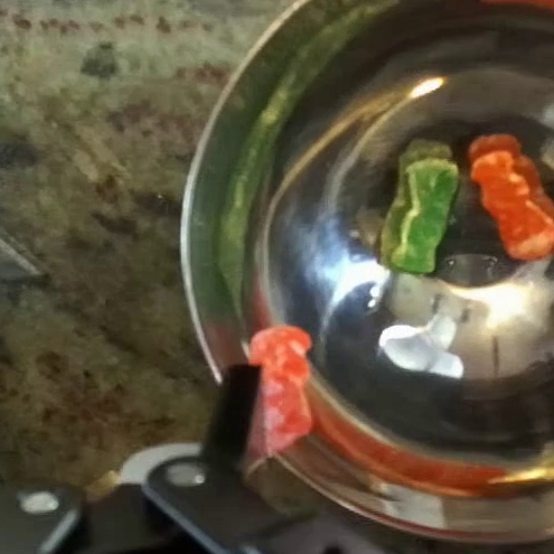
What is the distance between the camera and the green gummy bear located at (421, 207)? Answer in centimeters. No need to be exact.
Seen from the camera, the green gummy bear located at (421, 207) lies at a depth of 20 centimeters.
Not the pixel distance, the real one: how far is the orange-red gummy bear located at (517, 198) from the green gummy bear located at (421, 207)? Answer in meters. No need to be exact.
Between the orange-red gummy bear located at (517, 198) and the green gummy bear located at (421, 207), the distance is 0.02 meters.
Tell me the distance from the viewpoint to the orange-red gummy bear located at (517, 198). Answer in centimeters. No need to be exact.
Seen from the camera, the orange-red gummy bear located at (517, 198) lies at a depth of 20 centimeters.
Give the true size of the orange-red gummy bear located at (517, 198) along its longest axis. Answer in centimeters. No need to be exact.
The object referred to as the orange-red gummy bear located at (517, 198) is roughly 3 centimeters long.
